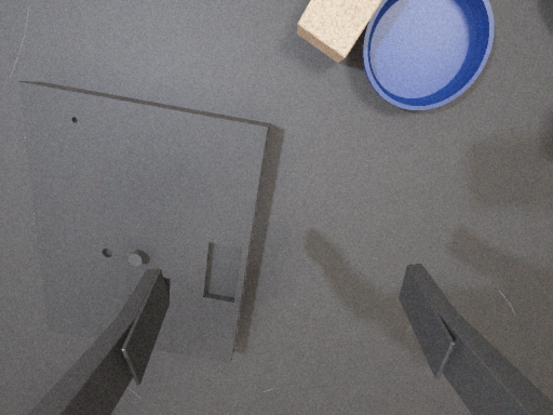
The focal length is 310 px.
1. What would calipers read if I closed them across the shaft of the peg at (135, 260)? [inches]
approx. 0.4 inches
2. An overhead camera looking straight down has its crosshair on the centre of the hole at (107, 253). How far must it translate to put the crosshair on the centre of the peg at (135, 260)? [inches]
approx. 1.1 inches
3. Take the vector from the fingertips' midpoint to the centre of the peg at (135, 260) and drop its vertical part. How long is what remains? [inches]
approx. 5.2 inches
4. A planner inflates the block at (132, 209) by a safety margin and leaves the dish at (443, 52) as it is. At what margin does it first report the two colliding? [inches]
approx. 2.8 inches
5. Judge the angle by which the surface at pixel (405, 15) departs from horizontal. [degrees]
approx. 0 deg
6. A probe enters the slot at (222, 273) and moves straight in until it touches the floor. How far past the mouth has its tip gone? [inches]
approx. 0.3 inches
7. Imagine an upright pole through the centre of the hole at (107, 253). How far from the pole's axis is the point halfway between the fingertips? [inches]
approx. 6.2 inches
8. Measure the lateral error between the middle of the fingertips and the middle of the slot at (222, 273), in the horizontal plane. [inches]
approx. 3.4 inches
